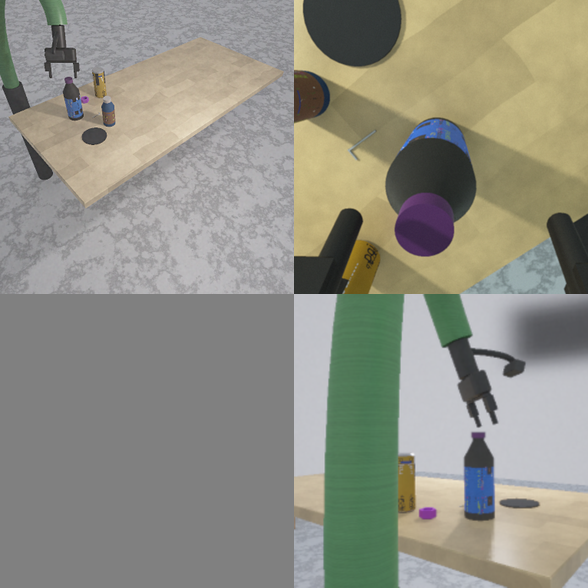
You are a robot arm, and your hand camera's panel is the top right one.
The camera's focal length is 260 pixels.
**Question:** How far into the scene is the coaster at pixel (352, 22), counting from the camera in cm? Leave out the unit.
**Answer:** 27.3

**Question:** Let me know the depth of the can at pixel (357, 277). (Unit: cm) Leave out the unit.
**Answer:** 28.1

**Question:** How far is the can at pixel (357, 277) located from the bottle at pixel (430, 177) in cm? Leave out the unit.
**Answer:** 19.2

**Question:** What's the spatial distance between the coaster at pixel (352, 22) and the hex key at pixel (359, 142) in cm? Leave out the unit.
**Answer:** 12.6

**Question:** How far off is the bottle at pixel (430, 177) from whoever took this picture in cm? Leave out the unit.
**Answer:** 15.6

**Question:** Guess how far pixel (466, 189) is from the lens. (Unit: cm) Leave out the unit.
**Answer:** 17.0

